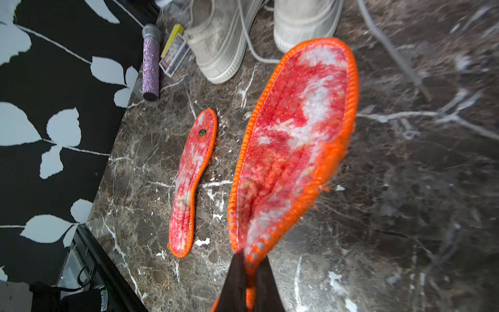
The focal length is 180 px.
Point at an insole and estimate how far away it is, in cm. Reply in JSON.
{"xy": [200, 143], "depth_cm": 30.4}
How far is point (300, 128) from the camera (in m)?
0.12
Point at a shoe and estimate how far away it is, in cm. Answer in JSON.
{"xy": [305, 20], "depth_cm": 20.4}
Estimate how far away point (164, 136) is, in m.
0.39
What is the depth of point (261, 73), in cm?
28.0
